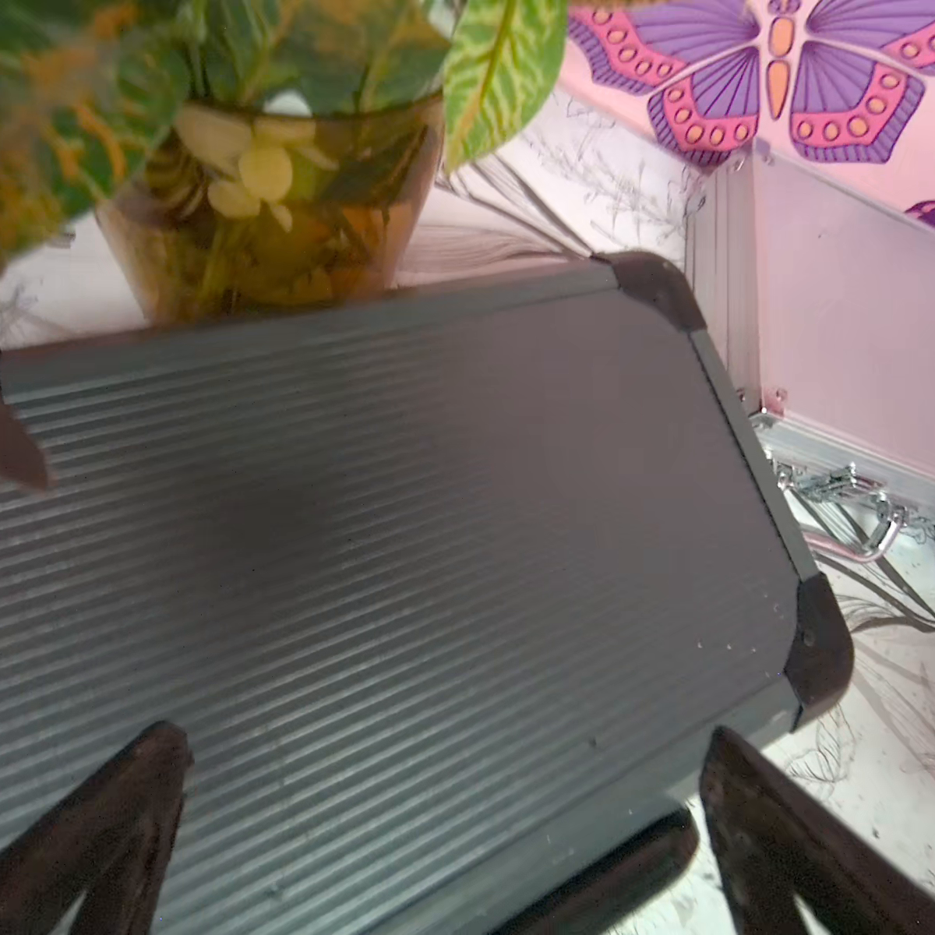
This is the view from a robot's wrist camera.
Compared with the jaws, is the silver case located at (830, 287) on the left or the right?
right
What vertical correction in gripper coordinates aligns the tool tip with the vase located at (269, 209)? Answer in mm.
up by 79 mm
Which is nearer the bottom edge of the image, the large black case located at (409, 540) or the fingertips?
the fingertips
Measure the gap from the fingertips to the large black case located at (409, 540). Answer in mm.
about 90 mm
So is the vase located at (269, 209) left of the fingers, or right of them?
left
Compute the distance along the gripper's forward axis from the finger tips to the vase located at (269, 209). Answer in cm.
about 12.5 cm
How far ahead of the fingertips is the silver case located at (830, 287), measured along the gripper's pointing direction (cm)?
about 29.8 cm
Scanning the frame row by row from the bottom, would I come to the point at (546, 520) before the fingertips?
no
